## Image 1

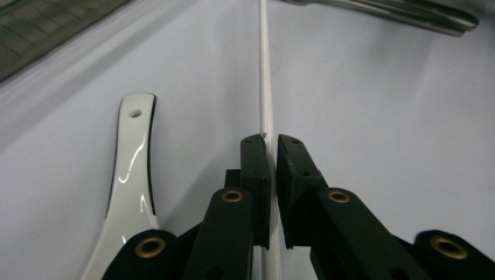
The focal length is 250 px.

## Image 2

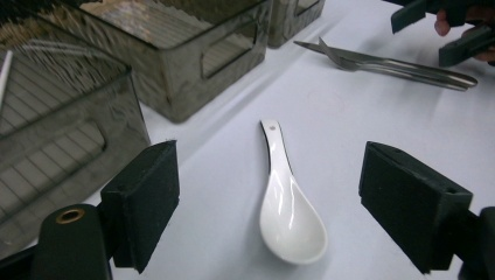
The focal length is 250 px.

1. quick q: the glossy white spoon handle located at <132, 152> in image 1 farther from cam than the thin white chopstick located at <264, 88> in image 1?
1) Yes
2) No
2) No
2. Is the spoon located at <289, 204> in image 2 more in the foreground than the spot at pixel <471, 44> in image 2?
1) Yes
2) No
1) Yes
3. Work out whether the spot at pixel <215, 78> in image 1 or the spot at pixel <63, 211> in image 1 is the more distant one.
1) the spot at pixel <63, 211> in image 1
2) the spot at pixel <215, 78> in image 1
2) the spot at pixel <215, 78> in image 1
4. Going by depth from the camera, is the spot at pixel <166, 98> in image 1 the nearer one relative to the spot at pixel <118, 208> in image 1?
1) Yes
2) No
2) No
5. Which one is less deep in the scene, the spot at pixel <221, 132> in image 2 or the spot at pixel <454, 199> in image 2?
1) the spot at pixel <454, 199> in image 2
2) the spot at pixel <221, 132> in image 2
1) the spot at pixel <454, 199> in image 2
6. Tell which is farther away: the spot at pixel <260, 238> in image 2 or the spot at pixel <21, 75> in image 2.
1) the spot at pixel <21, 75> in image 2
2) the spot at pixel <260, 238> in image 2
1) the spot at pixel <21, 75> in image 2
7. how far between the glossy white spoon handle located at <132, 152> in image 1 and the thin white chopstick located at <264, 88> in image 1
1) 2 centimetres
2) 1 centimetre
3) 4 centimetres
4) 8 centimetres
4) 8 centimetres
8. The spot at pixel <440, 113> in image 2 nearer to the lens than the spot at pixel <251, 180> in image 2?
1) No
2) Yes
1) No
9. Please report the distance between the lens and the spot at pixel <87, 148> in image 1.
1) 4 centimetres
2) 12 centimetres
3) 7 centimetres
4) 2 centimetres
2) 12 centimetres
